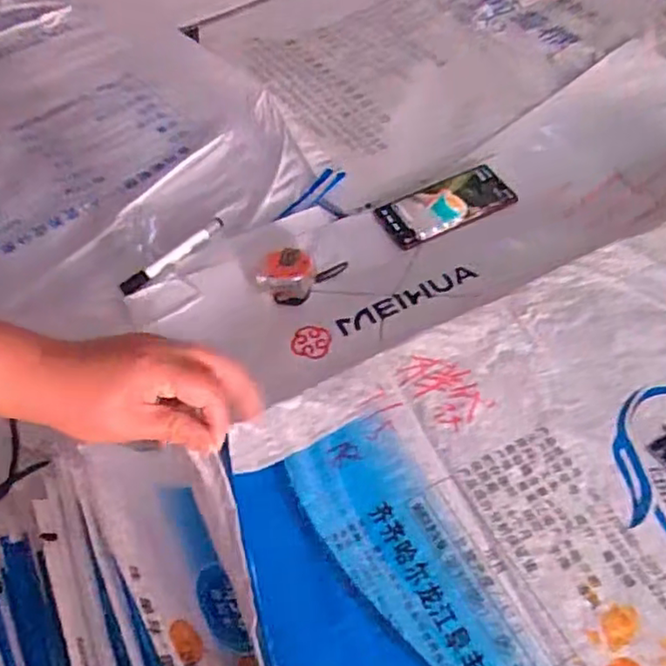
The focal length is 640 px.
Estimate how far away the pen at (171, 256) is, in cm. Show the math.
Edge pixels: (121, 293), (223, 222)
True size across the line of sight ≈ 14.6 cm
Size in the image = √((223 − 121)² + (293 − 222)²) = 124 px
Distance from the camera = focal length × true size / size in the image = 640 × 14.6 / 124 = 75.4 cm
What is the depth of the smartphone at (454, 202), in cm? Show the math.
Edge pixels: (385, 232), (503, 181)
True size across the line of sight ≈ 15.8 cm
Size in the image = √((503 − 385)² + (232 − 181)²) = 129 px
Distance from the camera = focal length × true size / size in the image = 640 × 15.8 / 129 = 78.4 cm
